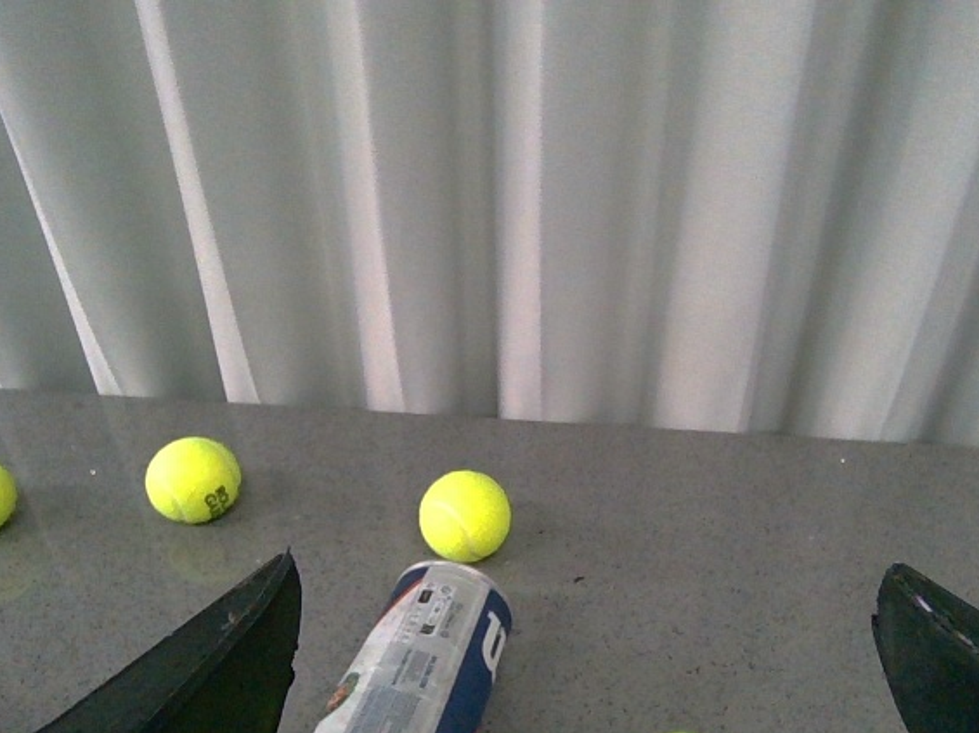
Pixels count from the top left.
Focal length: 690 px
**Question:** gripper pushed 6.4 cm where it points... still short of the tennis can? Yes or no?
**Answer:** yes

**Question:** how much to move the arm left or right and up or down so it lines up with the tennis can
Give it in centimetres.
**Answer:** 6.1 to the left, 20.2 down

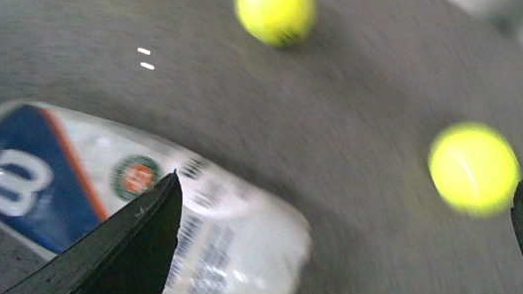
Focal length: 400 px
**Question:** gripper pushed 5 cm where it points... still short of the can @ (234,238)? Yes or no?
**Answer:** yes

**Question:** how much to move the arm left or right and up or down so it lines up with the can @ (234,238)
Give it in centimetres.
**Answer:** 5.2 to the left, 11.7 down

